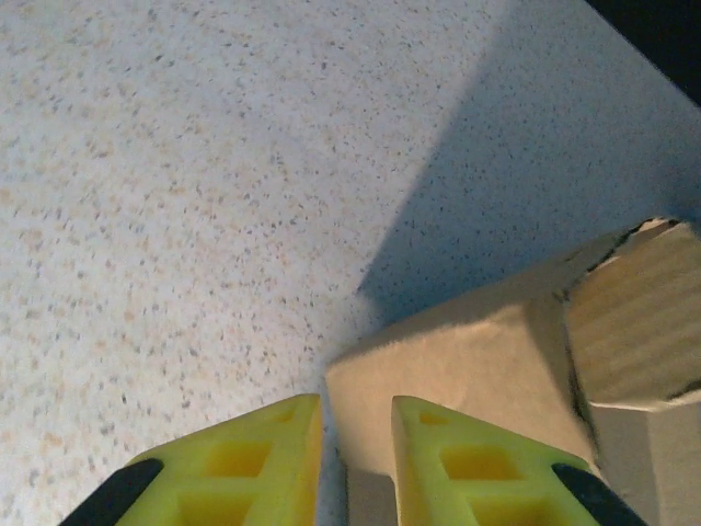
Query: Give the depth of pixel (73, 419) relative to the camera. Give it in cm. Digits only.
Result: 19.2
Query: Could you tell me how far apart pixel (562, 464) and pixel (160, 139) really are? Give it in cm. Digits only.
Result: 23.2
Query: Estimate, in the real 3D scene, the distance from pixel (211, 240) to pixel (186, 349). Give it in cm. Digits only.
Result: 5.8
Query: is pixel (643, 304) behind pixel (562, 464) depth-wise
Write 1 for yes and 0 for no.
Result: 1
Query: For the log: distance between pixel (397, 135) and pixel (643, 304)? Give it in cm. Digits only.
Result: 20.8
Query: what is distance of pixel (211, 240) to the camera
Give it in cm. Digits only.
Result: 23.1
Query: I want the one farther from the camera, pixel (160, 139) or pixel (397, 135).
Result: pixel (397, 135)
